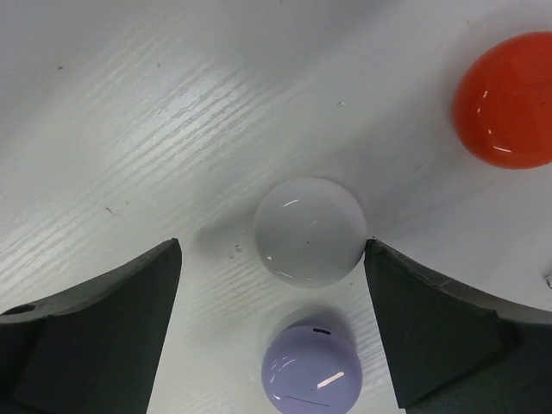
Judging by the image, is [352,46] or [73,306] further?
[352,46]

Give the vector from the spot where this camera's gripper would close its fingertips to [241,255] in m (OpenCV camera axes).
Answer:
(-0.015, 0.006, 0.015)

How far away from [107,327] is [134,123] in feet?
0.332

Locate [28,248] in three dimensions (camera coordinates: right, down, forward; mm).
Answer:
(-131, 22, 177)

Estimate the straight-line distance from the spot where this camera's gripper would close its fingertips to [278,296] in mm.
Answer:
33

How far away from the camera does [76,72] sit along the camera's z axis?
0.152m

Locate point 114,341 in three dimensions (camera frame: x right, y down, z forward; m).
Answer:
(-0.043, 0.035, 0.088)

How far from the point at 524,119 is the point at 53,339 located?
15.4 cm

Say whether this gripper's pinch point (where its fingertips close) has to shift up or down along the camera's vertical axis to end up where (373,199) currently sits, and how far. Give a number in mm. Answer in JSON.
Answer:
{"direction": "up", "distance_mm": 21}

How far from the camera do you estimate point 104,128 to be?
15.6cm

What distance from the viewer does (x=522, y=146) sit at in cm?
12.3

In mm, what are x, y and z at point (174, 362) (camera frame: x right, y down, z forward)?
(-56, 85, 184)

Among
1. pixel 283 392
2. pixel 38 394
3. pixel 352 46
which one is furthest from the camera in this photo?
pixel 283 392

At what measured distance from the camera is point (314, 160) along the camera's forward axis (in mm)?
150

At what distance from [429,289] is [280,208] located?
0.239 feet

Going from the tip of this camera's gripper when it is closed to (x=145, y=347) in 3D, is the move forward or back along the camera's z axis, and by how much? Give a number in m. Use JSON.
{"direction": "back", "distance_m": 0.041}

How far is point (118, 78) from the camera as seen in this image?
5.92 inches

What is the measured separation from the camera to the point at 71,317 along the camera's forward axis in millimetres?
69

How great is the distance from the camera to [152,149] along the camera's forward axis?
15.7 cm

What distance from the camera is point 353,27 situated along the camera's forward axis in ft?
0.446

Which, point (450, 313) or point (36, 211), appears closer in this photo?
point (450, 313)

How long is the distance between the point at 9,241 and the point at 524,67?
245 mm

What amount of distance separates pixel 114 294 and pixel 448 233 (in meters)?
0.137

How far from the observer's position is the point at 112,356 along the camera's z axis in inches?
3.42

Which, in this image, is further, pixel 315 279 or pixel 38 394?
pixel 315 279

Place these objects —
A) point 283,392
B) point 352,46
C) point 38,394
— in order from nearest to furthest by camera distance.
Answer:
point 38,394 → point 352,46 → point 283,392

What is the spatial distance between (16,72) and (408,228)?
19.4 cm
